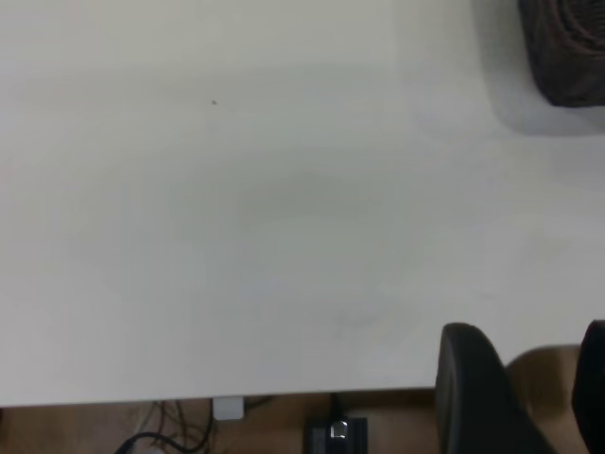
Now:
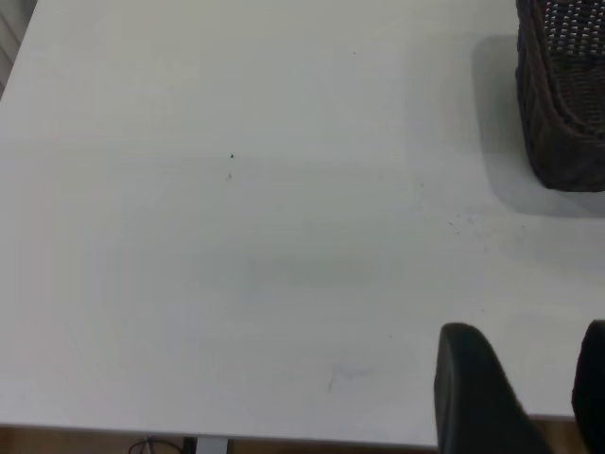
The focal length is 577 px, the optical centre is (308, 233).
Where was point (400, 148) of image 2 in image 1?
[394, 72]
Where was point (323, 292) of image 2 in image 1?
[322, 236]
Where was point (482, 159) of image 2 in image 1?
[482, 77]
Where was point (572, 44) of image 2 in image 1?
out of view
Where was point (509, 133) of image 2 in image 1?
[511, 46]
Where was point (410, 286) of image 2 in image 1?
[412, 222]
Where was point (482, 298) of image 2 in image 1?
[486, 230]
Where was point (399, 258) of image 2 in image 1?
[398, 194]
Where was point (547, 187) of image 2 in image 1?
[553, 104]
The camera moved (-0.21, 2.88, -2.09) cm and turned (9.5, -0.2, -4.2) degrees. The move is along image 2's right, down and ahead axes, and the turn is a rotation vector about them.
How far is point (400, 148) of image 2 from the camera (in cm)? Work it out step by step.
Same point in image 1: (394, 72)
Lens distortion: small
Corrected for the turn = (394, 72) rotated by (-9.5, 0.2, 4.2) degrees = (401, 178)
Shift in y = 178 - 148 = 30 px
Pixels from centre = 178 - 233 = -55 px
Depth = (focal length * move down - pixels from centre * move ahead) / shift = (577 * 2.88 - (-55) * (-2.09)) / 30 = (1661.76 - 114.95) / 30 = 1546.81 / 30 = 51.6 cm
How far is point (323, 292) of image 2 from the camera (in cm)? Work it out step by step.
Same point in image 1: (322, 236)
Lens distortion: small
Corrected for the turn = (322, 236) rotated by (-9.5, 0.2, 4.2) degrees = (320, 334)
Shift in y = 334 - 292 = 42 px
Pixels from centre = 334 - 233 = 101 px
Depth = (focal length * move down - pixels from centre * move ahead) / shift = (577 * 2.88 - 101 * (-2.09)) / 42 = (1661.76 - (-211.09)) / 42 = 1872.85 / 42 = 44.6 cm
